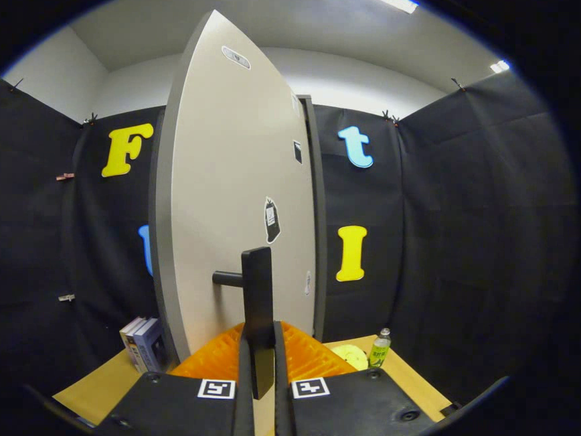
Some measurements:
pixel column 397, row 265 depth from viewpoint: 1240 millimeters
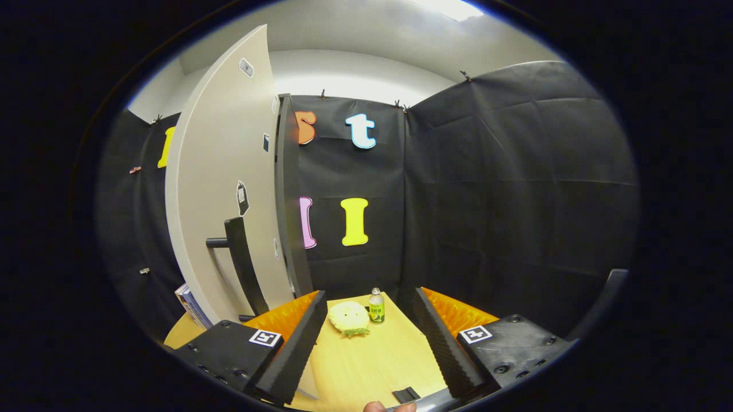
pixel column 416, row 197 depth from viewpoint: 1282 millimeters
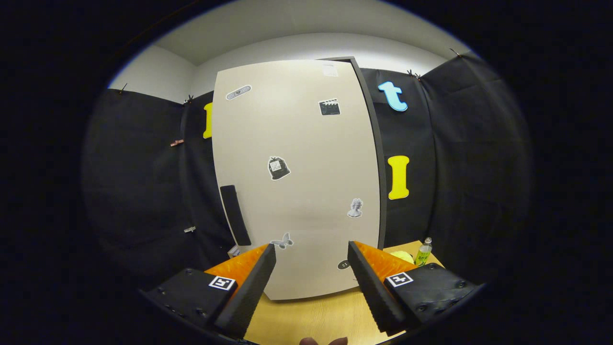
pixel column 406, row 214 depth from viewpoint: 1056 millimeters
